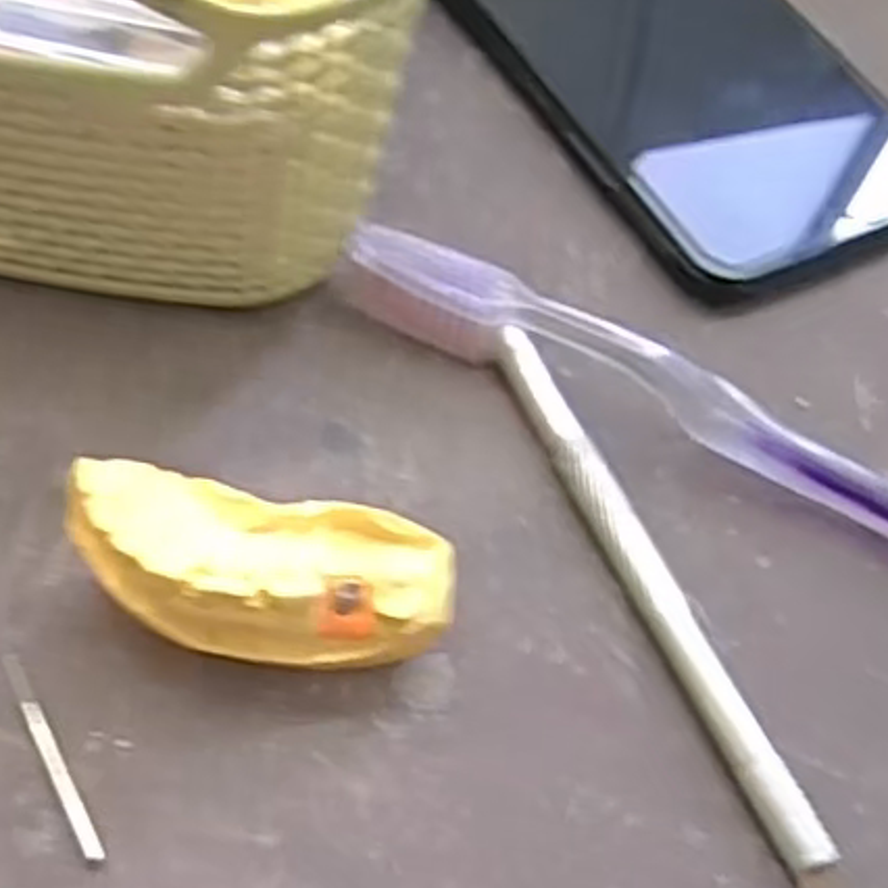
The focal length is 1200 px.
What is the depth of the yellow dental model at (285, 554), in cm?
20.9
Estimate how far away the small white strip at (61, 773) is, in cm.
20.4
